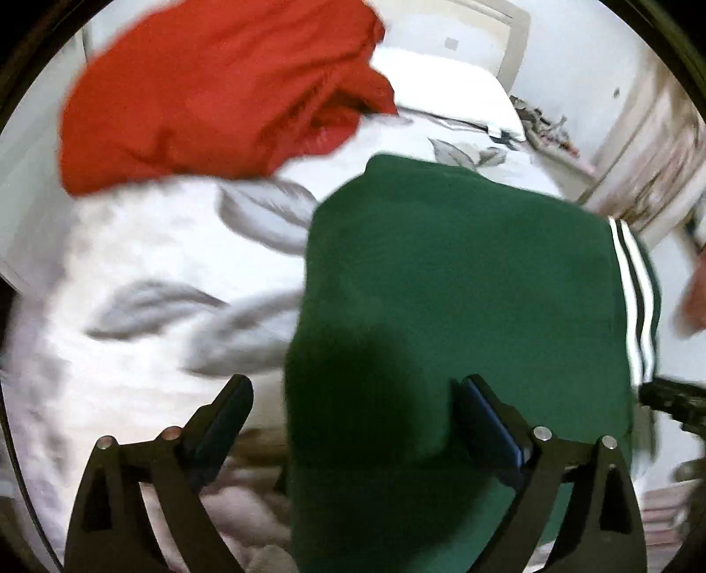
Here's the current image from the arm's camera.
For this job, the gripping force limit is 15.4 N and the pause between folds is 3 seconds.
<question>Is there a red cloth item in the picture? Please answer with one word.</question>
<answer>Yes</answer>
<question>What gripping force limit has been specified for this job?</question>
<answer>15.4 N</answer>
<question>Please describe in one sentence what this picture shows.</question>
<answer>A gripper holds or reaches for a dark green garment with white stripes above a bed with a leaf-patterned cover, on which a crumpled red cloth and a white pillow also rest.</answer>
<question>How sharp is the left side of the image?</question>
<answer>Blurry and out of focus</answer>
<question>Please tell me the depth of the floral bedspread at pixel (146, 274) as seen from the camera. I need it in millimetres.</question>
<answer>309 mm</answer>
